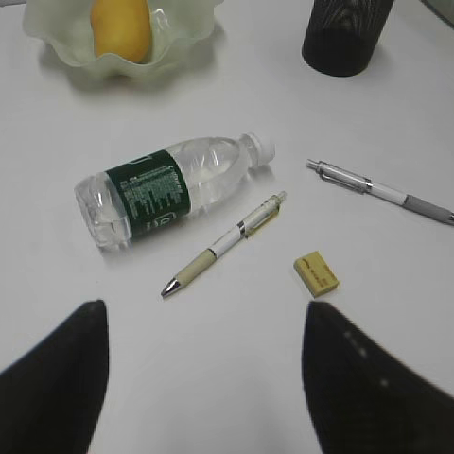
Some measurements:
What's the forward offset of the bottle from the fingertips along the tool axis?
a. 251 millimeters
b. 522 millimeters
a
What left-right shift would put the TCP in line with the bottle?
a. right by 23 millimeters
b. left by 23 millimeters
b
